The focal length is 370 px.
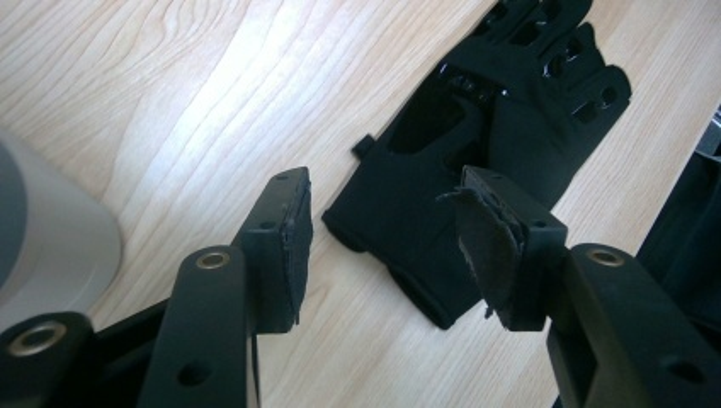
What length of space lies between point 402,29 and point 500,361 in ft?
0.618

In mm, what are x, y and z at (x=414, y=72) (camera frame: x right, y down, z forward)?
(32, -75, 210)

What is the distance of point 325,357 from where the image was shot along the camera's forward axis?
0.560 ft

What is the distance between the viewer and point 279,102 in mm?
195

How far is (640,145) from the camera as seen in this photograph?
0.219 meters

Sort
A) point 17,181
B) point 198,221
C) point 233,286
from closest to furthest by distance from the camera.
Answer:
1. point 233,286
2. point 17,181
3. point 198,221

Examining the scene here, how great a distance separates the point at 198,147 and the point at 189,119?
0.051ft

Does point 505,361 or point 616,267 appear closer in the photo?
point 616,267

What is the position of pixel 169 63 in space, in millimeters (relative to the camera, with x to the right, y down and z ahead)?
(-99, -73, 192)

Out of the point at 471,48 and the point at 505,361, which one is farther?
the point at 471,48

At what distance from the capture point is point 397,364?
0.572 feet

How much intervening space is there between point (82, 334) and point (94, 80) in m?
0.176

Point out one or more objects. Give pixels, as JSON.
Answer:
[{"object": "black glove", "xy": [476, 162]}]

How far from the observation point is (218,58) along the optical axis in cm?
19.6

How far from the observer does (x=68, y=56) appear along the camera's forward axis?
0.185 meters

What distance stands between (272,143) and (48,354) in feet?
0.479

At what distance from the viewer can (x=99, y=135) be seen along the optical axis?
0.180 meters

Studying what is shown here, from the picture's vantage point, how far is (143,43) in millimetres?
192
